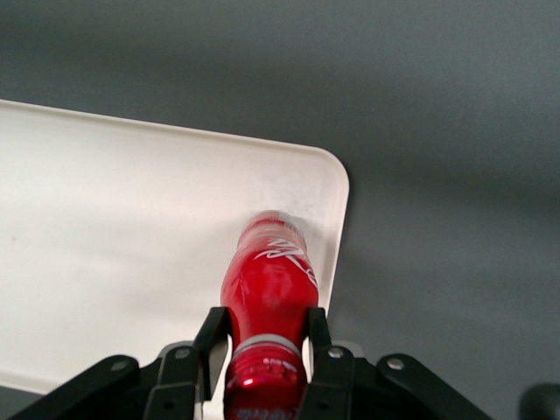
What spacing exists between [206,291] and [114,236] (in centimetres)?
10.2

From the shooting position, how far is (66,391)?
9.0 centimetres

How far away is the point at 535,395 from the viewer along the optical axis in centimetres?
29.9

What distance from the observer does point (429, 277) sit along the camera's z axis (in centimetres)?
30.2

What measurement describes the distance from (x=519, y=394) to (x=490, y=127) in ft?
0.79

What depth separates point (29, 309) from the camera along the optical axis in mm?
323

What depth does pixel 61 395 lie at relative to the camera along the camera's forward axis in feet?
0.29

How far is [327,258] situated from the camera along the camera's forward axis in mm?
304

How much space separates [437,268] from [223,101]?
0.25 m

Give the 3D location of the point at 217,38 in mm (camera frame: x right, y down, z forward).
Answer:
(-61, -158, 307)

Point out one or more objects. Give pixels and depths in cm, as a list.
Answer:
- tray (115, 227): 31.6 cm
- bottle (267, 293): 13.9 cm

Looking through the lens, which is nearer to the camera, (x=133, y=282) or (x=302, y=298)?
(x=302, y=298)

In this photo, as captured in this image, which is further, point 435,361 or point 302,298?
point 435,361

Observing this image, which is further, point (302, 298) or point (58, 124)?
point (58, 124)

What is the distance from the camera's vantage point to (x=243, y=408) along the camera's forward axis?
10.2cm

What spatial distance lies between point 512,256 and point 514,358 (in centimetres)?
9.2

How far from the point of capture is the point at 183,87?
310 mm

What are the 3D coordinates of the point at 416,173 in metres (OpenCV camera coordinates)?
(0.118, -0.033, 0.301)
